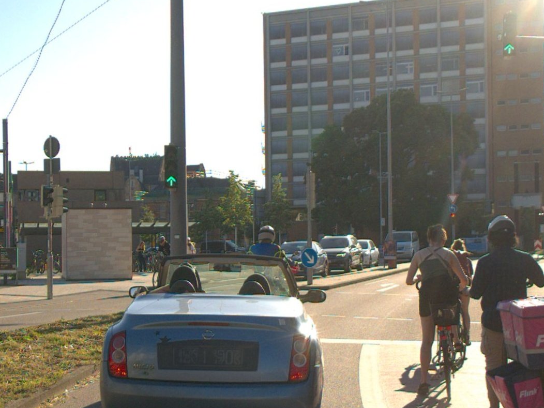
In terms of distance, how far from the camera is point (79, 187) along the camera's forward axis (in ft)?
233

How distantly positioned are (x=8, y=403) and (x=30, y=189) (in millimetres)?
65413

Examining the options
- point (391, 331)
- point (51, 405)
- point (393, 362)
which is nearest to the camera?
point (51, 405)

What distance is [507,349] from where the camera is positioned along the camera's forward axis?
7.32 metres

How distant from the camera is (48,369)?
8914mm

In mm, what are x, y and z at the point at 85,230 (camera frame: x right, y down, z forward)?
(-7690, 1048, 33900)

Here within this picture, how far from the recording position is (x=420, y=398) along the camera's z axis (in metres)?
8.45

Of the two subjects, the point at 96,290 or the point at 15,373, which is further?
the point at 96,290

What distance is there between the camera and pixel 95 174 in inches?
2812

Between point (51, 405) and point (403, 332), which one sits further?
point (403, 332)

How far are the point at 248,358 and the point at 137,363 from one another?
0.78 metres

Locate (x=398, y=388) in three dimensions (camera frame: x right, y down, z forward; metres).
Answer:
(1.33, 1.87, 8.91)

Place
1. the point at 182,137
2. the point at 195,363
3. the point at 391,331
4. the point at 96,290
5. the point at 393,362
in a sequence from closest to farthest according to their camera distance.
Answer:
the point at 195,363, the point at 393,362, the point at 391,331, the point at 182,137, the point at 96,290

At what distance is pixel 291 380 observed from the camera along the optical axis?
5715 millimetres

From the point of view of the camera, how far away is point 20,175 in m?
69.6

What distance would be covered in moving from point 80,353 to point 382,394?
3.77 meters

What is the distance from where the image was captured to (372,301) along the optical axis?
2136 centimetres

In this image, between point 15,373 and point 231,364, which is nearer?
point 231,364

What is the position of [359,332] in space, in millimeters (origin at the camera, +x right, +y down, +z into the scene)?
(1482, 2089, 14306)

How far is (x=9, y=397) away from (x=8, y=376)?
2.94 ft

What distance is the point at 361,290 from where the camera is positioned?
25067 mm

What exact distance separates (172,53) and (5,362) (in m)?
8.64

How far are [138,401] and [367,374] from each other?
481cm
